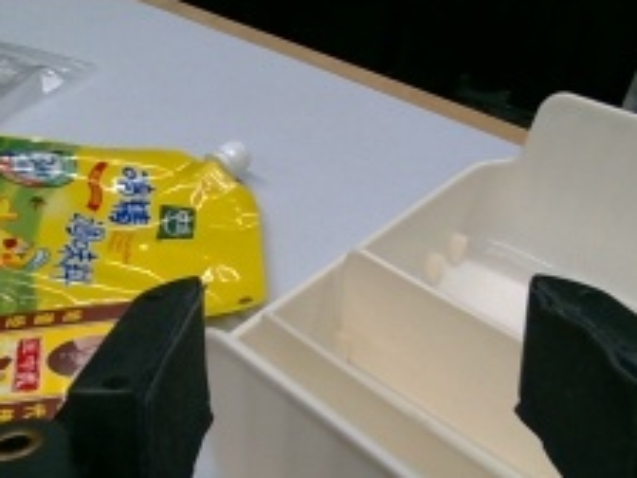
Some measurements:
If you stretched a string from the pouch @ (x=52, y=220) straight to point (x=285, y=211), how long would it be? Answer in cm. Approximately 12.8 cm
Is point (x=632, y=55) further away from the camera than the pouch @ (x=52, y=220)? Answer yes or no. Yes
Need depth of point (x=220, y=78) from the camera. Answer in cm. Approximately 51.5 cm
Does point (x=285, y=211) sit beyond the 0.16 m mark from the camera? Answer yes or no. Yes
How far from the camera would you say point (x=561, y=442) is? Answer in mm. Approximately 87 mm
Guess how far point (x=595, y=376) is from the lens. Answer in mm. Approximately 78 mm
